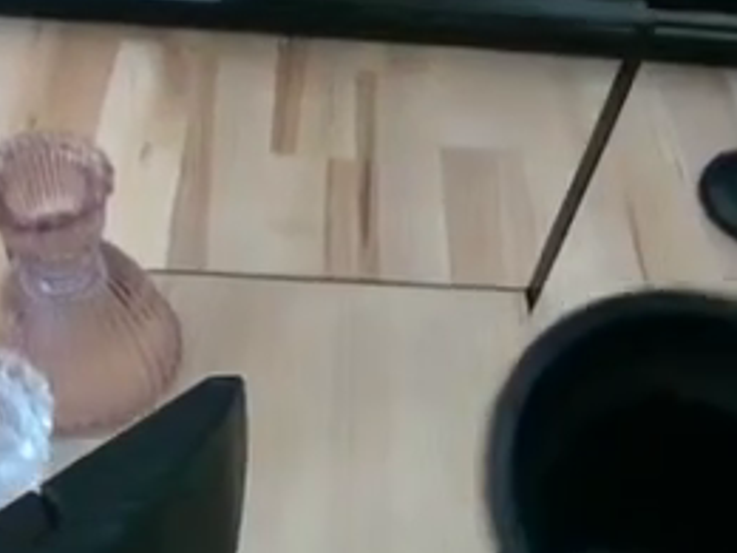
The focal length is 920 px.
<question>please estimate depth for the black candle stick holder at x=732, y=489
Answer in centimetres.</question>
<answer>approximately 8.6 centimetres</answer>
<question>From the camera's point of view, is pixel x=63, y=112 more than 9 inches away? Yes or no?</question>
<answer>yes</answer>
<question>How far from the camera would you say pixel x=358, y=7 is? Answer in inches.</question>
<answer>approximately 20.2 inches</answer>
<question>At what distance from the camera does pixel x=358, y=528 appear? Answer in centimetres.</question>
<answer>approximately 30.2 centimetres</answer>
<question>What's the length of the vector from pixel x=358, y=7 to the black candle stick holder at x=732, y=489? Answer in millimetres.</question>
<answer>approximately 463 millimetres</answer>
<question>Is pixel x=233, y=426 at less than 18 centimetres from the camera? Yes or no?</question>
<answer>yes</answer>
